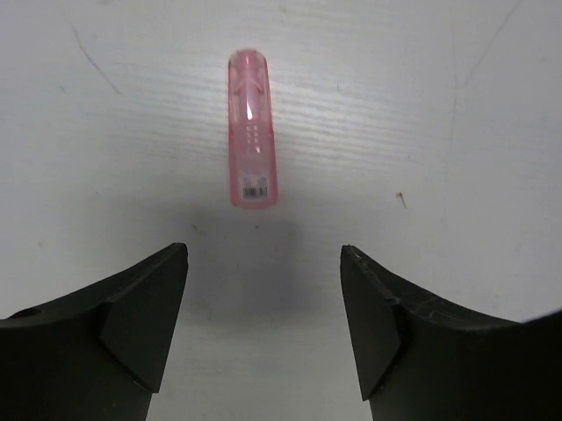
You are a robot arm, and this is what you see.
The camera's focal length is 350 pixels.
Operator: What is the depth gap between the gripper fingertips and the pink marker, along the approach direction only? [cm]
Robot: About 7.9 cm
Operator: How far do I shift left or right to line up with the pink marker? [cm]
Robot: 0.8 cm to the left
